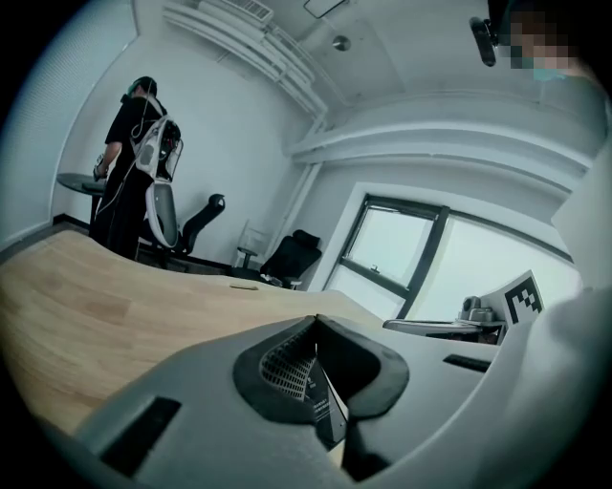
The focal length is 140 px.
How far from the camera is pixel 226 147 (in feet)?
4.86

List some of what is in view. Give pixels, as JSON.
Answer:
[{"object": "telephone", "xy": [323, 406]}]

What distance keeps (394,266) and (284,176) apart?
1.95 m

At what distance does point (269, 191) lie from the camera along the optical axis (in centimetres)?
203.7

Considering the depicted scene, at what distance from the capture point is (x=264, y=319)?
385 mm

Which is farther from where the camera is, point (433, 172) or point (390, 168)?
point (390, 168)

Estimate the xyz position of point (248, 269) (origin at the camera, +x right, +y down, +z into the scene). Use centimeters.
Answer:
(-62.1, 25.3, 138.2)

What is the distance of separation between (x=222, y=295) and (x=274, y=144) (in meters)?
2.19

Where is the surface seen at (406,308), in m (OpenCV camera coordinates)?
(0.871, 0.579, 1.097)

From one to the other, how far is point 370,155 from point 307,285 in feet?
5.11

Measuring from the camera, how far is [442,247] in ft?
3.42

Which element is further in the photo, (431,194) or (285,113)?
(285,113)

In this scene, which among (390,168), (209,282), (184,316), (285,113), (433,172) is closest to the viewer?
(184,316)

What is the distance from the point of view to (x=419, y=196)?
1.16m

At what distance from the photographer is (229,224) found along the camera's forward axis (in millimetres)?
1842

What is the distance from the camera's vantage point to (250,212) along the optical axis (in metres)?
1.97

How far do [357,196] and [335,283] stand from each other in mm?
1094

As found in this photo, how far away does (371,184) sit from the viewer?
4.725 ft
